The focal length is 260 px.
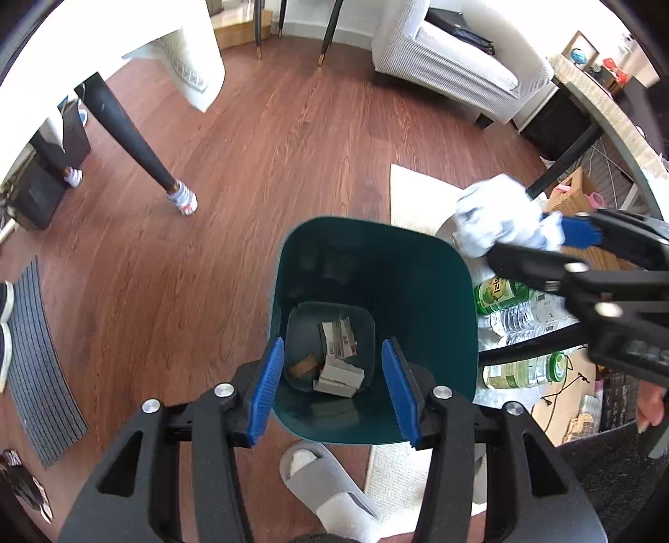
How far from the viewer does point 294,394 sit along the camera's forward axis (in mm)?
424

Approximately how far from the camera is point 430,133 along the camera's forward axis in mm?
810

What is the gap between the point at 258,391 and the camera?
76 millimetres

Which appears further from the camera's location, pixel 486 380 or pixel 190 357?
pixel 190 357

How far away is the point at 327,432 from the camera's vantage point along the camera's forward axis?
0.220m

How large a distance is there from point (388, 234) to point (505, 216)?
0.186 m

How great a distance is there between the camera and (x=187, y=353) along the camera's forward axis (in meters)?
0.433

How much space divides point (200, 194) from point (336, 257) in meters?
0.427

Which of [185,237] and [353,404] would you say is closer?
[353,404]

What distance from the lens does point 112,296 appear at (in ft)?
1.397

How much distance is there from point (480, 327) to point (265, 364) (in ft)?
1.506

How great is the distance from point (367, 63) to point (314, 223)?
1274 millimetres

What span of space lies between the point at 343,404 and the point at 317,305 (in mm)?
196

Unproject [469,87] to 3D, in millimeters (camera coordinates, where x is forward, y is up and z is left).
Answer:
(713, 762, -552)

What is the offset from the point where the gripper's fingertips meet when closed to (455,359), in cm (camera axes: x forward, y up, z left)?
(14.1, -6.5, -14.7)

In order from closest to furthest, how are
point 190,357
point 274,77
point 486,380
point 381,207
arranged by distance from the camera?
1. point 486,380
2. point 190,357
3. point 381,207
4. point 274,77

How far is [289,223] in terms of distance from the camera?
1.863ft

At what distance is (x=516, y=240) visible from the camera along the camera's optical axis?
0.322ft

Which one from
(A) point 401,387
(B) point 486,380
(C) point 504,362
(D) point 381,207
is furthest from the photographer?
(D) point 381,207

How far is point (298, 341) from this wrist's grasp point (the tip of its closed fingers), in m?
0.361

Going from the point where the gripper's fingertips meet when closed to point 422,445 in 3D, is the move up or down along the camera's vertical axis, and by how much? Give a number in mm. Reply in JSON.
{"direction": "down", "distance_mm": 17}

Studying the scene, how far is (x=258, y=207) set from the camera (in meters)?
0.566

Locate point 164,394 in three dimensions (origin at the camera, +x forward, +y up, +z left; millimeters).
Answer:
(392, -236, 334)

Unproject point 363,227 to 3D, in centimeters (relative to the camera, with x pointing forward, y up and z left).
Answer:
(27.3, 5.3, -3.4)

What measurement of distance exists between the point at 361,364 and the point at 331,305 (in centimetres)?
13.2

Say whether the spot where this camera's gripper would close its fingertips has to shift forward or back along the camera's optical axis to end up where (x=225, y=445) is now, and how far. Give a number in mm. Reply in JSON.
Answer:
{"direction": "back", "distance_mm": 79}

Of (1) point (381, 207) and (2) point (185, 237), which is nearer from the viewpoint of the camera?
(2) point (185, 237)
